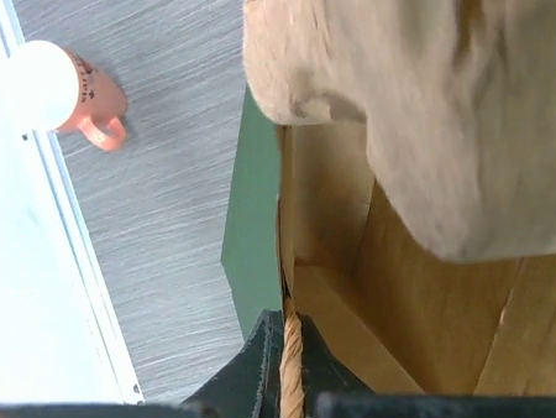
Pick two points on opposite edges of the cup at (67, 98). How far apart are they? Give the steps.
True size ≈ 6.1 cm
Opposite edges: (58, 131), (79, 57)
Size in the image = √((79 − 58)² + (131 − 57)²) = 77 px
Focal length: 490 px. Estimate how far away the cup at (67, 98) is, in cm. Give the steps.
Depth = focal length × true size ÷ size in the image = 490 × 6.1 ÷ 77 = 38.8 cm
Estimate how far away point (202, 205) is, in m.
0.458
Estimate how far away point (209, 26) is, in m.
0.433
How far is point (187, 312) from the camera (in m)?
0.478
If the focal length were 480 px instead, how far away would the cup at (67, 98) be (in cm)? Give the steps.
Depth = focal length × true size ÷ size in the image = 480 × 6.1 ÷ 77 = 38.0 cm
